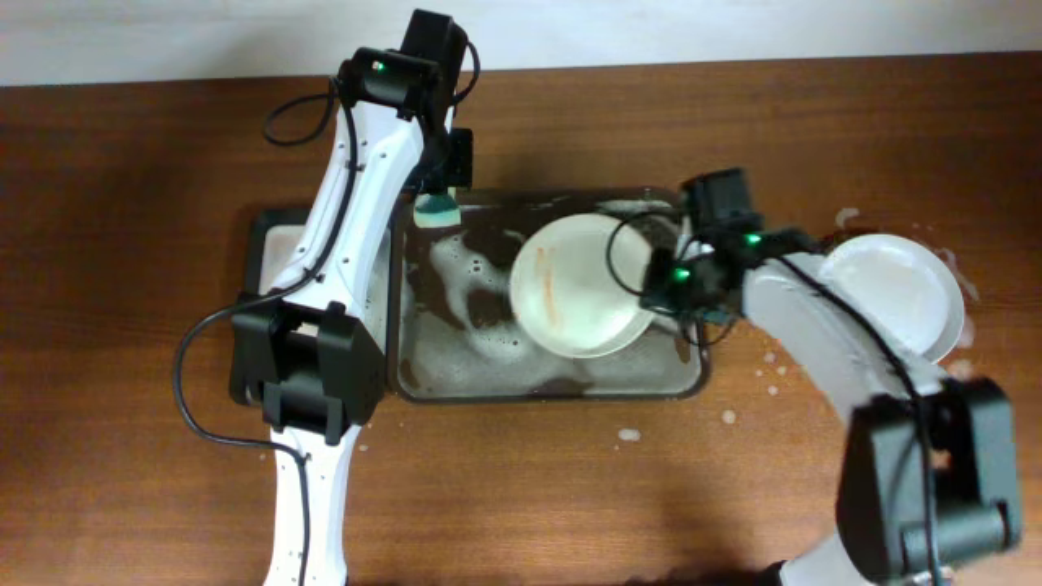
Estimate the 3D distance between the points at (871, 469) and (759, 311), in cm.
18.6
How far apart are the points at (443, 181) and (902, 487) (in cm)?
51.4
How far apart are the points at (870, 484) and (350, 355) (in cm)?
35.0
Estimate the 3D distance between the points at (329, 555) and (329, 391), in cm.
18.8
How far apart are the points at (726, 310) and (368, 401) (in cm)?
41.8
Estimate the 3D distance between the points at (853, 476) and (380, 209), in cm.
38.7
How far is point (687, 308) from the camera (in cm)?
79.5
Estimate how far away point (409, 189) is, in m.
0.799
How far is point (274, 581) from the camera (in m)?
0.660
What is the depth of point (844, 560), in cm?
56.1
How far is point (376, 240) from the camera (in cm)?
59.2
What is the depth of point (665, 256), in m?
0.807
